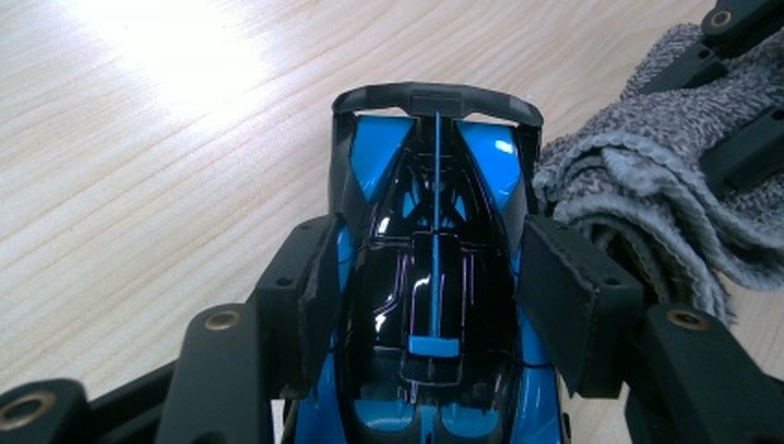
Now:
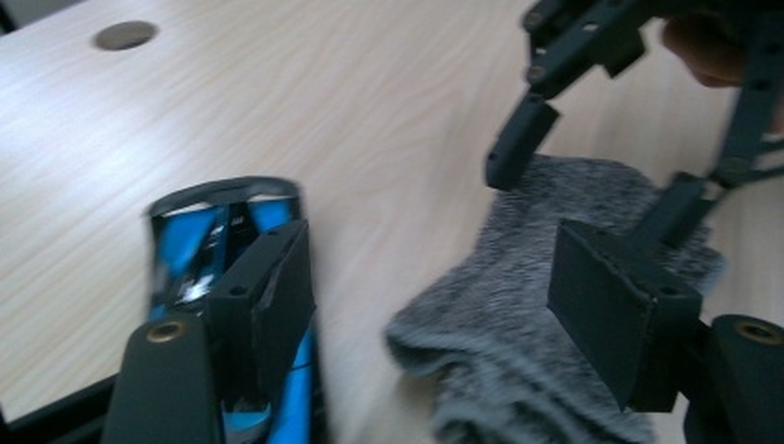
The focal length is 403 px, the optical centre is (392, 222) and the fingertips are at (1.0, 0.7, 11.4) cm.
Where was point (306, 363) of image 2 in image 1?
[542, 363]
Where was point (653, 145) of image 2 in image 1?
out of view
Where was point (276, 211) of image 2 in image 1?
[496, 140]
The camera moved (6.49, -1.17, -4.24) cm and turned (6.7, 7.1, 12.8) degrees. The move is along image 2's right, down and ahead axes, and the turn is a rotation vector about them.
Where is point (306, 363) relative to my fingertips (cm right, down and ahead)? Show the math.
Match in image 1: (542, 363)
Lens distortion: small
Corrected for the turn = (542, 363) rotated by (-6.7, -7.1, -12.8) degrees = (525, 379)
Disparity in x = 525 − 306 = 219 px
Pixels from centre = 525 − 392 = 133 px
Depth = (focal length × move right − pixels from centre × move ahead) ÷ disparity = (403 × 6.49 − 133 × (-4.24)) ÷ 219 = (2615.47 − (-563.92)) ÷ 219 = 3179.39 ÷ 219 = 14.5 cm
Right of the camera = (x − centre x) × depth ÷ focal length = (306 − 392) × 14.5 ÷ 403 = -3.1 cm
Down from the camera = (y − centre y) × depth ÷ focal length = (363 − 222) × 14.5 ÷ 403 = 5.1 cm
From the fingertips = (right, down, depth) − fingertips = (-3.1, 5.1, 14.5) − (1.0, 0.7, 11.4) = (-4.1, 4.4, 3.1) cm
Between the fingers? no
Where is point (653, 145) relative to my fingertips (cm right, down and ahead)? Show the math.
Match in image 1: out of view, so can't triangulate
Depth ≈ 25.9 cm
Right of the camera ≈ 17.0 cm
Down from the camera ≈ -5.0 cm
From the fingertips = (right, down, depth) − fingertips = (17.0, -5.0, 25.9) − (1.0, 0.7, 11.4) = (16.0, -5.7, 14.5) cm
Between the fingers? no
